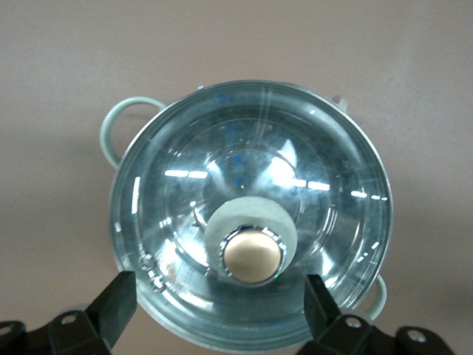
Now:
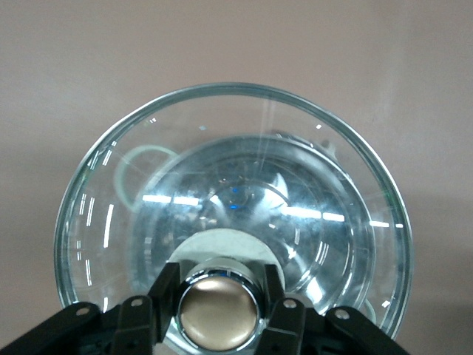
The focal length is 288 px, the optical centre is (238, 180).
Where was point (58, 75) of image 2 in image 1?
[43, 28]
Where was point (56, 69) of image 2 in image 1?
[41, 22]
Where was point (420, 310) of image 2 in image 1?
[432, 289]
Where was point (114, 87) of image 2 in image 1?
[105, 43]
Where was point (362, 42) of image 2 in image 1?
out of view
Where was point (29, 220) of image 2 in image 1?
[19, 187]
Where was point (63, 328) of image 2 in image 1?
on the gripper
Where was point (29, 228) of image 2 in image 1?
[20, 195]
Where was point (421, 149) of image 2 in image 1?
[443, 113]
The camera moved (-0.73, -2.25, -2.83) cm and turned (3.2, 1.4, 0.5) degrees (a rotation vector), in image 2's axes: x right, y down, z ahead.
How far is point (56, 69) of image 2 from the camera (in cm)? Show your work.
Match in image 1: (41, 22)
Lens distortion: small
Corrected for the turn = (41, 22) rotated by (-3.2, -1.4, -0.5) degrees = (35, 42)
Parallax in y = 42 - 69 = -27 px
Pixels from centre = 42 - 180 = -138 px
Depth = (focal length * move down - pixels from centre * move ahead) / parallax = (288 * (-2.25) - (-138) * (-2.83)) / (-27) = (-648 - 390.54) / (-27) = -1038.54 / (-27) = 38.5 cm
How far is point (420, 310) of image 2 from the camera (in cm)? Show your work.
Match in image 1: (432, 289)
Lens distortion: small
Corrected for the turn = (432, 289) rotated by (-3.2, -1.4, -0.5) degrees = (427, 304)
Parallax in x = 427 - 420 = 7 px, too small to triangulate
Estimated depth: about 42.2 cm
